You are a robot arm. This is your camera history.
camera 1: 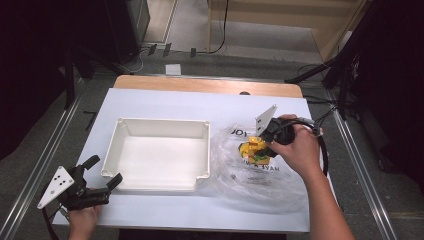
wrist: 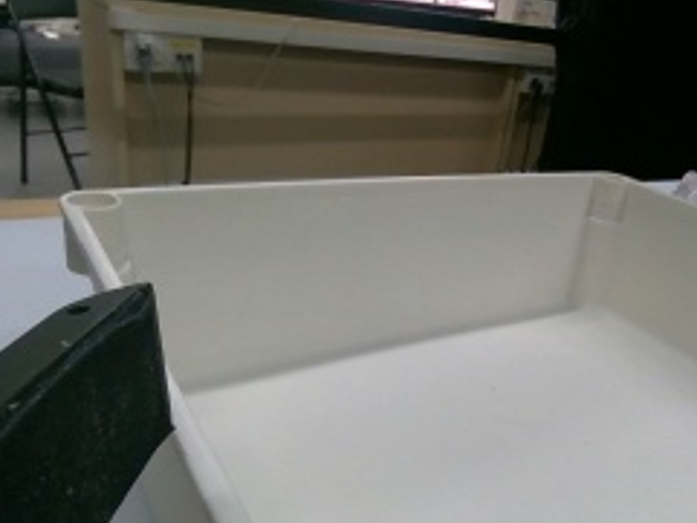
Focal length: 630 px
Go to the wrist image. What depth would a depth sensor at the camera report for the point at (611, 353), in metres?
0.320m
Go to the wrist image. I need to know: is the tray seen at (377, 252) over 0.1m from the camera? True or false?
true
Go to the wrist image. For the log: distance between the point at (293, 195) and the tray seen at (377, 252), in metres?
0.051m
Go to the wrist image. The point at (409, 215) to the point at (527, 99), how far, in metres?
1.880m
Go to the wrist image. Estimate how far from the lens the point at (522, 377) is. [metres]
0.293m
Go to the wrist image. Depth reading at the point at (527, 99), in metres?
2.018m
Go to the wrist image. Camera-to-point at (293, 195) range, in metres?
0.263m
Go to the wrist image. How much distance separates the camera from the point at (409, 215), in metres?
0.294m
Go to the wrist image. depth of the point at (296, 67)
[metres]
1.680m
